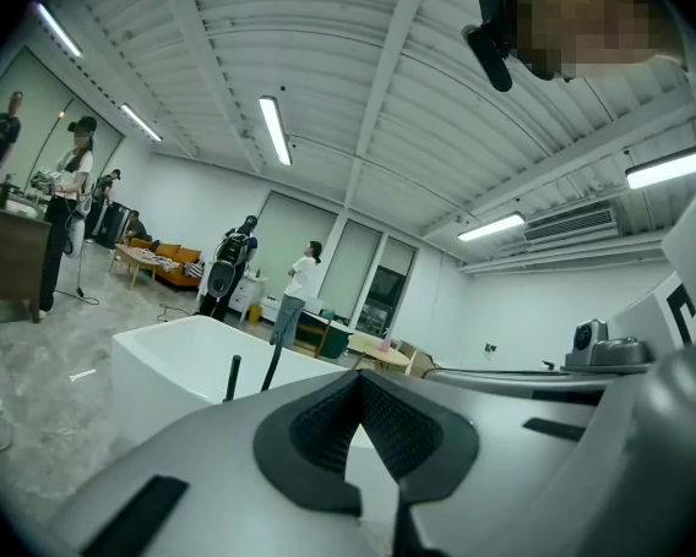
Which is further into the scene, pixel (500,293) or pixel (523,323)?
Probably pixel (500,293).
Tell me the distance between the camera and pixel (321,316).
The depth is 8.3 ft.
What's the depth to pixel (416,164)?
Pixel (416,164) sits about 6.6 ft away.
Give the 3D distance separating pixel (321,316) and pixel (416,164).
I get 7.7 ft.
